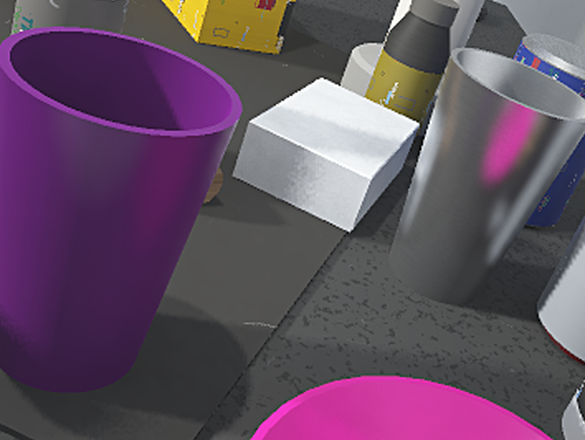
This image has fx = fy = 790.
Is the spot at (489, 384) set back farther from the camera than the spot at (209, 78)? Yes.
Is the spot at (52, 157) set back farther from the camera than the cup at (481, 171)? No.
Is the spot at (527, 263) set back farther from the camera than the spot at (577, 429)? Yes.
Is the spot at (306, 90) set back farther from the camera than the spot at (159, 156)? Yes.
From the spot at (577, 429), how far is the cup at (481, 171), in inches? 4.7 in.
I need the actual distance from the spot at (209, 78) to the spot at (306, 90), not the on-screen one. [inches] 8.6 in.
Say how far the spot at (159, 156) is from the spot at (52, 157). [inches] 1.1 in.
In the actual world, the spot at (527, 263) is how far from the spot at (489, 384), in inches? 5.2 in.
